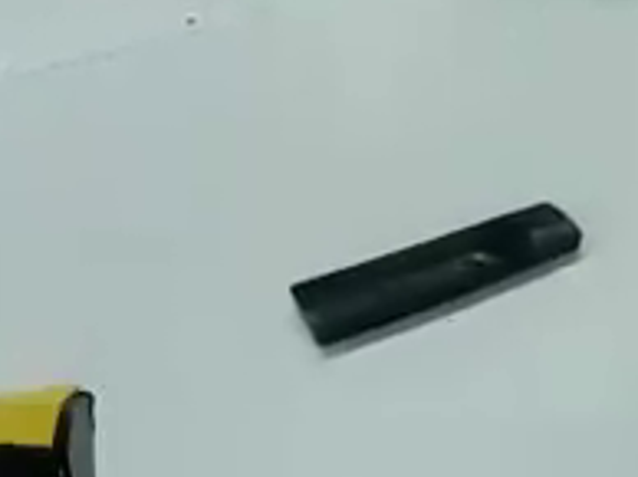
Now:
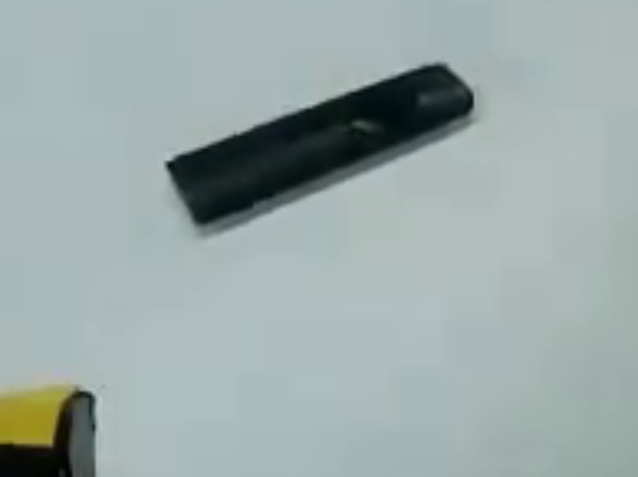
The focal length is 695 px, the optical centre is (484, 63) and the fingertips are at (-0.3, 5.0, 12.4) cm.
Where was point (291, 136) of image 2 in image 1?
[410, 266]
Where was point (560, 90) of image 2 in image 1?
out of view
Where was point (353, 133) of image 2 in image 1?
[470, 264]
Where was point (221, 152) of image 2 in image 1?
[344, 280]
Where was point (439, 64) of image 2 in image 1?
[547, 203]
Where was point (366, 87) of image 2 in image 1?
[481, 222]
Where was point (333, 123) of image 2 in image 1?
[450, 255]
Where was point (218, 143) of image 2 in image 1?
[341, 271]
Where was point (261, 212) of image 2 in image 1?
[381, 337]
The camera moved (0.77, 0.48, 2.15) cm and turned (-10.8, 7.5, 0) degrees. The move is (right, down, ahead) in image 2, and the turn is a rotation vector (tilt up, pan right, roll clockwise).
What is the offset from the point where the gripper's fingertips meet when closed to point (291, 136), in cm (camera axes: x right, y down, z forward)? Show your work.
In image 1: (410, 266)
Lens distortion: too large to triangulate
Depth ~ 30.8 cm
Right of the camera ~ -8.8 cm
Down from the camera ~ 3.3 cm
Offset = (right, down, depth) - fingertips = (-8.8, 3.3, 30.8) - (-0.3, 5.0, 12.4) = (-8.5, -1.7, 18.4) cm
Is that point where the fingertips would close? no
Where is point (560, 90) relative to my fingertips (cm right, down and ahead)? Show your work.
In image 1: out of view, so can't triangulate
Depth ~ 38.2 cm
Right of the camera = (x - centre x) * depth / focal length = (560 - 484) * 38.2 / 695 = 4.2 cm
Down from the camera = (y - centre y) * depth / focal length = (90 - 63) * 38.2 / 695 = 1.5 cm
Offset = (right, down, depth) - fingertips = (4.2, 1.5, 38.2) - (-0.3, 5.0, 12.4) = (4.5, -3.5, 25.8) cm
Is that point where the fingertips would close? no
